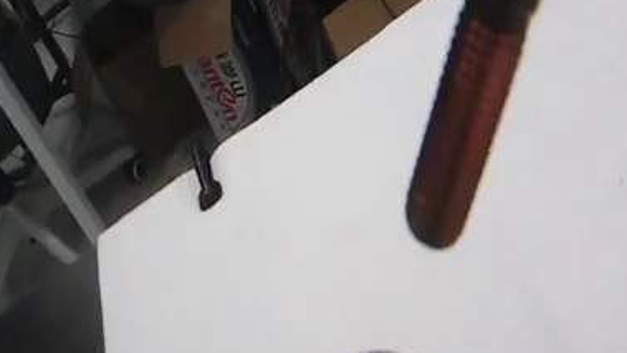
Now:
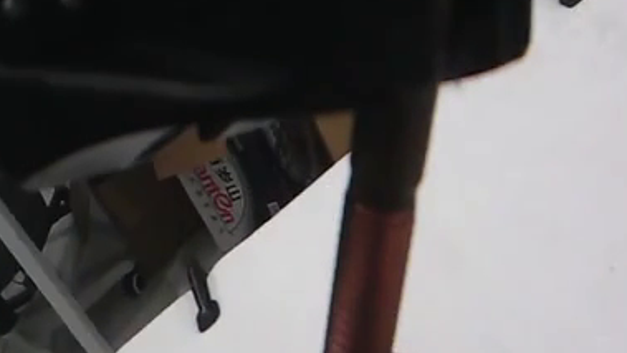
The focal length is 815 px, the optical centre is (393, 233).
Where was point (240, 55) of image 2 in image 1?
moved
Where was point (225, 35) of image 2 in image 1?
moved
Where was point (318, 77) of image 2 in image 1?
moved
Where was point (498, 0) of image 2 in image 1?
moved
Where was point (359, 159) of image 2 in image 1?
moved
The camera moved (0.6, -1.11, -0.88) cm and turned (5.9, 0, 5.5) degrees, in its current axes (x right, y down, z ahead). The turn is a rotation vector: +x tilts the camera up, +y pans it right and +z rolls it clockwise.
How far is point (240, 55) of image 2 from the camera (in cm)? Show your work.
Same point in image 1: it moved, so can't triangulate
Estimated depth ≈ 8.0 cm
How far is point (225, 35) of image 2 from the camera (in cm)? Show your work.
Same point in image 1: it moved, so can't triangulate
Estimated depth ≈ 8.0 cm
